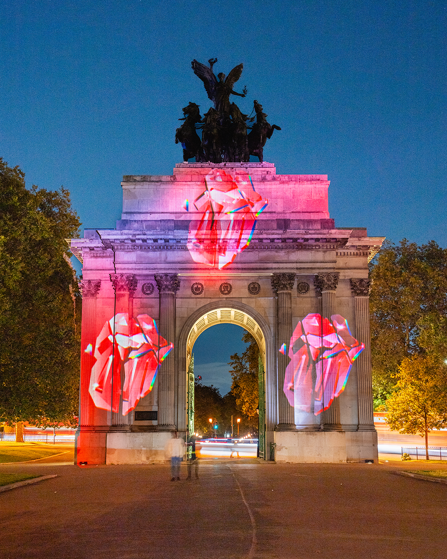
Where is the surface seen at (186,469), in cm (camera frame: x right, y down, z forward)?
(-158, 811, 2748)

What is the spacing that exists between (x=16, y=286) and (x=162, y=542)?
21310 millimetres

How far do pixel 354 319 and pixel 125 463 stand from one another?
14222 millimetres

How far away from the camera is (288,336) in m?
34.1

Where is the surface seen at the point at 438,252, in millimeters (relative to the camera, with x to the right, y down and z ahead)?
(18293, -2306, 54812)

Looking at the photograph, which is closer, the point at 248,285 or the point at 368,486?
the point at 368,486

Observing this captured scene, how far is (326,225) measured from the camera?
34.8m

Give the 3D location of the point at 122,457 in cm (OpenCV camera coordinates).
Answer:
(-514, 904, 3275)

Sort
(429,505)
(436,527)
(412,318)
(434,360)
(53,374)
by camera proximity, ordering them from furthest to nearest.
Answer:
(412,318) → (434,360) → (53,374) → (429,505) → (436,527)

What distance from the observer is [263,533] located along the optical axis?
12.3 m

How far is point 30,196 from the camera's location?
125 ft

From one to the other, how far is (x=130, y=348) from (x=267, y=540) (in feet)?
77.2

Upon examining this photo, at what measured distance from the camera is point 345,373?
112 ft

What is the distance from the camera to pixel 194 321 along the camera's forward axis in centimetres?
3488

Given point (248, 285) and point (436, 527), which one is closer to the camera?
point (436, 527)

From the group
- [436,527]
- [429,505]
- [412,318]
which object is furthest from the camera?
[412,318]

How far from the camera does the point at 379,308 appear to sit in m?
53.9

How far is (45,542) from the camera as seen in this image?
11.7 metres

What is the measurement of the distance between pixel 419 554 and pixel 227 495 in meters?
8.35

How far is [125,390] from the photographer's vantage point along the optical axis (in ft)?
112

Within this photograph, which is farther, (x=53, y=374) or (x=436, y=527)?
(x=53, y=374)

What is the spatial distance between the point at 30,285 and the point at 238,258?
11671 mm

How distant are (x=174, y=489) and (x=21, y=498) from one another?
458 cm
